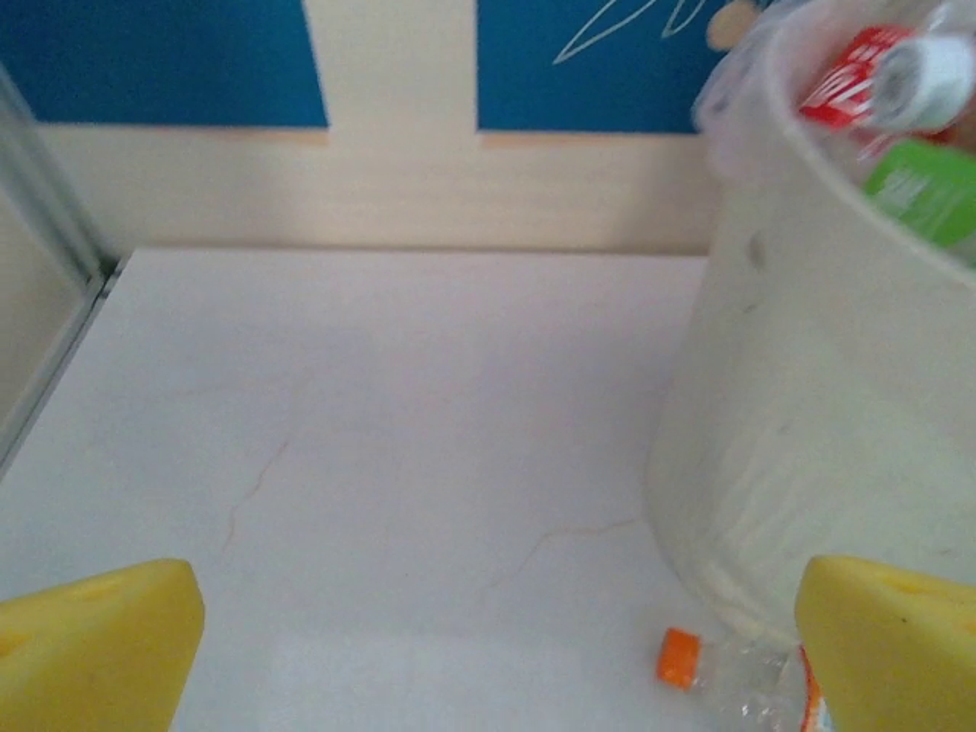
| end effector to the green label at (923,183) axial | 0.13 m |
| in-plane offset from the gripper axis to the green label at (923,183) | 0.14 m to the right, then 0.04 m up |
| wrist-cam end effector alignment to the white cap at (923,83) | 0.14 m to the right, then 0.07 m up |
